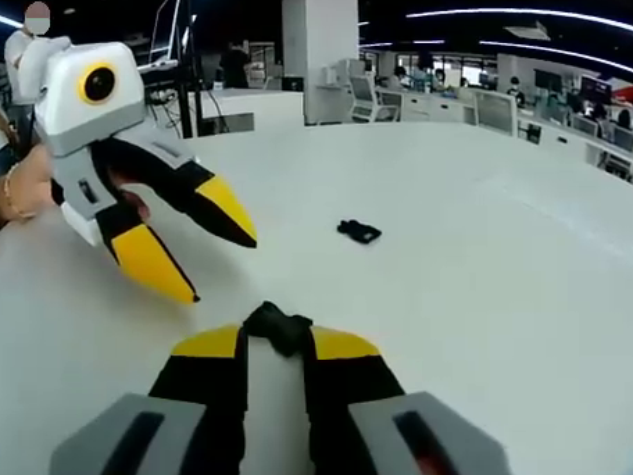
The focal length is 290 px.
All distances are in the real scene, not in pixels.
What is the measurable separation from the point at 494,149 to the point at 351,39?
15.252ft

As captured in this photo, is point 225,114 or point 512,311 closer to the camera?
point 512,311

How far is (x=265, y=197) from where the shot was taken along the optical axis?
0.964ft

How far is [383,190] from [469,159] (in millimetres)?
268

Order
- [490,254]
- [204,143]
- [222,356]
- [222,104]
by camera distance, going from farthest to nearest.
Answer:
[222,104] → [204,143] → [490,254] → [222,356]

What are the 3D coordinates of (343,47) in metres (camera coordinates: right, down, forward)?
(0.527, -3.062, 4.070)

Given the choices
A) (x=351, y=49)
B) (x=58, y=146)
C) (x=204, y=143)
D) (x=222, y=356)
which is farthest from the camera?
(x=351, y=49)

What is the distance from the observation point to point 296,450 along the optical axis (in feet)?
0.294

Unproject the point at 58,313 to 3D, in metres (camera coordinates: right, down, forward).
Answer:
(-0.159, 0.055, 0.128)

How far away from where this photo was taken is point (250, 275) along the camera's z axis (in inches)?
7.23

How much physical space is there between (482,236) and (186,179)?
0.237 m

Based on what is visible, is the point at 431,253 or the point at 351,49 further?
the point at 351,49

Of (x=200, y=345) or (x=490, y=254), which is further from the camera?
(x=490, y=254)

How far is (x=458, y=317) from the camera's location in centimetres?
15.2

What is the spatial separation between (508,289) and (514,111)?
2.304 m

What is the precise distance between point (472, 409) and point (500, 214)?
23.0 cm

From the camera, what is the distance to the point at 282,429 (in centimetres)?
9.8

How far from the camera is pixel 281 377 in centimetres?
12.1

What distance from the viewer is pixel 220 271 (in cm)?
18.5

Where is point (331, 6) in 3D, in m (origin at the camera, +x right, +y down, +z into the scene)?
(0.357, -3.692, 3.665)

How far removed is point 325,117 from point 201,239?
4.618 m

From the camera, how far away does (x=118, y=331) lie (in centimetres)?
12.9

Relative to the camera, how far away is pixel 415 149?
504mm
